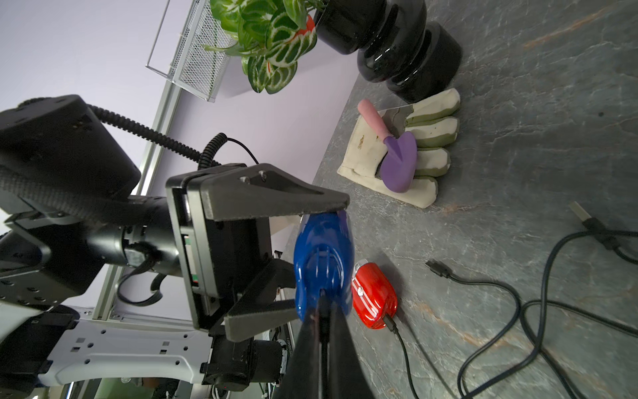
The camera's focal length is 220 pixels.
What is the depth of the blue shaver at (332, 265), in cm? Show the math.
Actual size ≈ 3.1 cm
Edges: (293, 267), (354, 264)
Apparent size = √((354 − 293)² + (267 − 264)²) = 61 px
Distance from the camera = focal length × actual size / apparent size = 220 × 3.1 / 61 = 11.2 cm
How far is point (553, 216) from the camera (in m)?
0.165
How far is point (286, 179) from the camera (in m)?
0.158
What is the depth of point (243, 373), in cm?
38.0
